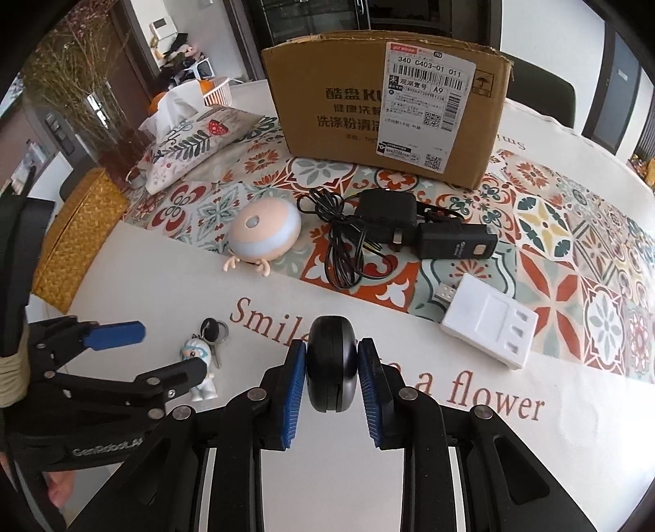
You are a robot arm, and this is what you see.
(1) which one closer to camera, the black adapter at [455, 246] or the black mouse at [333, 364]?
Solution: The black mouse.
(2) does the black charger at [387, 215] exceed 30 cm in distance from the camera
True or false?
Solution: False.
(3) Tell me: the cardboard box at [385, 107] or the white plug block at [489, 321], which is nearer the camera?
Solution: The white plug block.
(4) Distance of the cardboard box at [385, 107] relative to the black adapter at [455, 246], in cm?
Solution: 14.4 cm.
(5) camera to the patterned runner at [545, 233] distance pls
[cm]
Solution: 19.9 cm.
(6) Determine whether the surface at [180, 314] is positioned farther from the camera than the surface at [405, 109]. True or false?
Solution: True.
